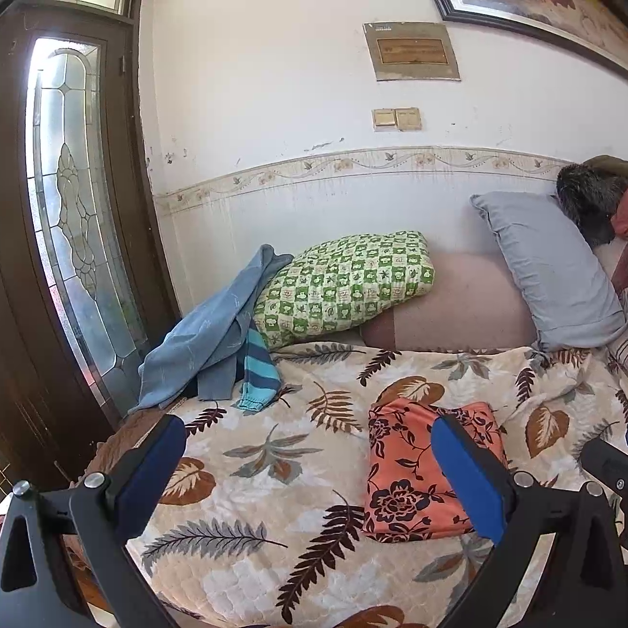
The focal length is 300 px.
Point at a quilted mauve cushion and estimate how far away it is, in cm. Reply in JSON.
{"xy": [475, 306], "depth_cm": 73.9}
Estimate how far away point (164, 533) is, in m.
0.348
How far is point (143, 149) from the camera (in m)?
0.955
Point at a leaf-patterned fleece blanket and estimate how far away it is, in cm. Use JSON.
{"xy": [252, 535], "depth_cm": 35.0}
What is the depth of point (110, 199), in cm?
87.0
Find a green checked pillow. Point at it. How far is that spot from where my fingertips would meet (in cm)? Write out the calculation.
Where the fingertips would meet: pixel (305, 409), depth ≈ 13.1 cm
Green checked pillow: pixel (335, 286), depth ≈ 76.8 cm
Forward = object depth − fingertip depth = 76.8 − 13.1 = 63.7 cm
Right of the fingertips ≈ 7.7 cm
Down from the fingertips ≈ -15.4 cm
Distance = √(forward² + right² + down²) = √(63.7² + 7.7² + (-15.4)²) = 66.0 cm
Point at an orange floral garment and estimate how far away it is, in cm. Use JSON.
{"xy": [413, 502], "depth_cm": 33.2}
